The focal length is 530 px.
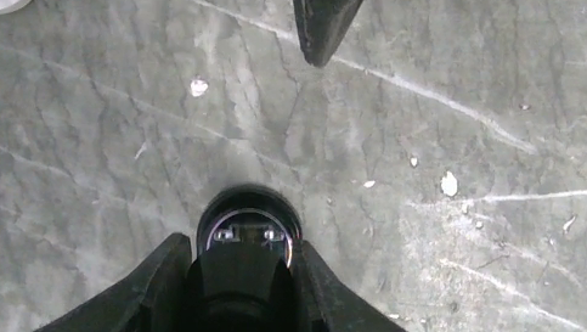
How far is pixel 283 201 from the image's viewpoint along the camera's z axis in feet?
0.607

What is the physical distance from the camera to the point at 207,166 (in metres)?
0.183

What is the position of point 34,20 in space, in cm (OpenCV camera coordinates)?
(-8.9, -5.0, 17.5)

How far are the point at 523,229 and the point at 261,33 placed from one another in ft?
0.384

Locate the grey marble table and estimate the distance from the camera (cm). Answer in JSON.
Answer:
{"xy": [542, 180], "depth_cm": 19.3}

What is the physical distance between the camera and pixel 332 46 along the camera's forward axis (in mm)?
115

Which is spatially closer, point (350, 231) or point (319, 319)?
point (319, 319)

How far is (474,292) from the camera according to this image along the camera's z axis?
0.194 metres

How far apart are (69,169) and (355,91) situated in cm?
10.4

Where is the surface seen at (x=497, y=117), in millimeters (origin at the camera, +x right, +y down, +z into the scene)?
(72, -17, 190)

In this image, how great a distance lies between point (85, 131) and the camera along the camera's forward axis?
0.179 metres

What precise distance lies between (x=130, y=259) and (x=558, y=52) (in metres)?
0.168

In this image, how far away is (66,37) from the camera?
17.6 centimetres

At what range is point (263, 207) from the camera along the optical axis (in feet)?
0.588

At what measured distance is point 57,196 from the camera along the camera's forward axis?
180 mm

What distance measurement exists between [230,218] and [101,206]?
0.047m

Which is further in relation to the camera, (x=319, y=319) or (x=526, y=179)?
(x=526, y=179)
